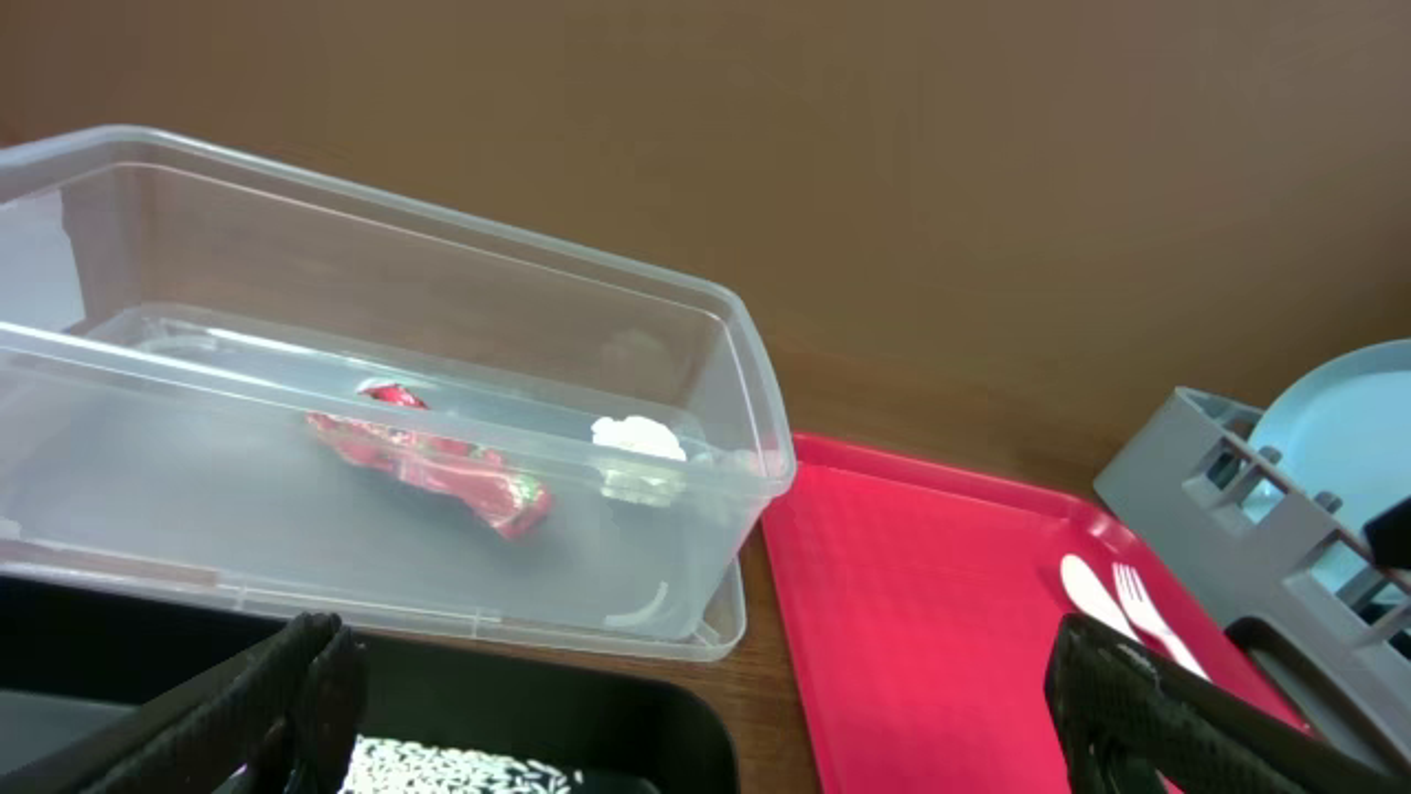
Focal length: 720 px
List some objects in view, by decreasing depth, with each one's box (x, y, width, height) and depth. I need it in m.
light blue plate: [1250, 340, 161, 249]; 0.517 m
gray dish rack: [1096, 388, 315, 384]; 0.462 m
white plastic fork: [1113, 562, 95, 120]; 0.448 m
red tray: [763, 434, 538, 360]; 0.388 m
red candy wrapper: [306, 384, 245, 156]; 0.248 m
white crumpled object: [591, 415, 97, 92]; 0.247 m
black bin: [0, 578, 739, 216]; 0.212 m
clear plastic container: [0, 128, 796, 518]; 0.208 m

